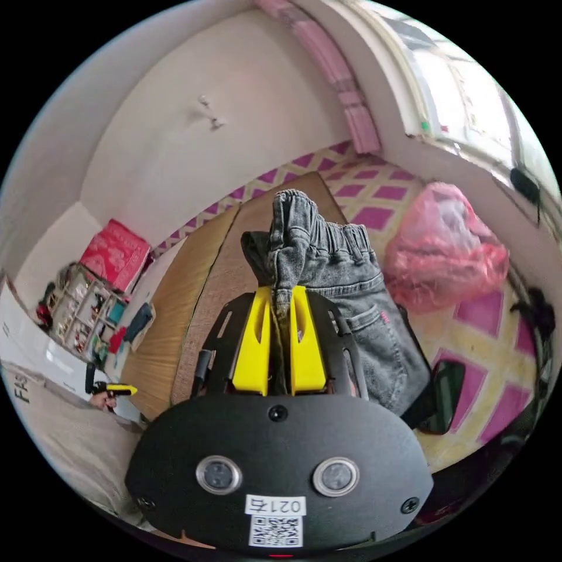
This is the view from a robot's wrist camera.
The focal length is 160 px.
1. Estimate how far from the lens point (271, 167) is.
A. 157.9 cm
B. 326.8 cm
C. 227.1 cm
A.
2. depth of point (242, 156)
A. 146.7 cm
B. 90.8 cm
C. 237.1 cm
A.
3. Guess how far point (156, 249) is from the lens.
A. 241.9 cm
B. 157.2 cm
A.
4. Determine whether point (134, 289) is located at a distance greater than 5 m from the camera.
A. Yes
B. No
B.
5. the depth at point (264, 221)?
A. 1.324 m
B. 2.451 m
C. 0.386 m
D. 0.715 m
A.
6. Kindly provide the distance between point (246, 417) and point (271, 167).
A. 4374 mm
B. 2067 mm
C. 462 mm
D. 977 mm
B.
